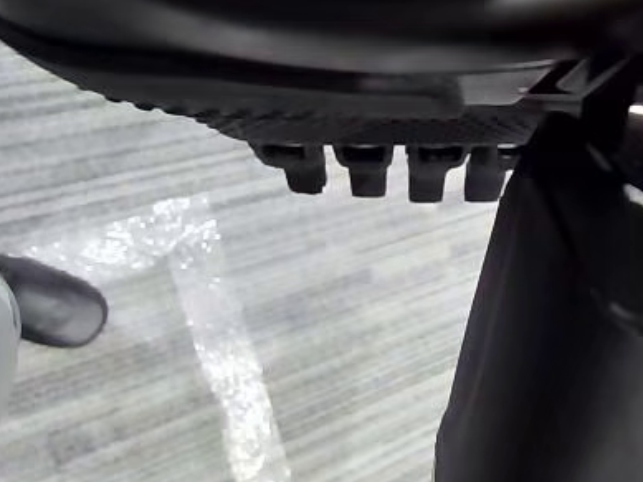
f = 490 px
> The spot at [356, 420] is how far from the camera in centimetres? Return JSON.
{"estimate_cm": 63.5}
> The spot at [303, 329] is how far from the camera in centimetres? Return JSON.
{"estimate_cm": 61.9}
> The spot at [523, 114] is how far from the camera in centimetres? Return JSON.
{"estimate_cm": 7.3}
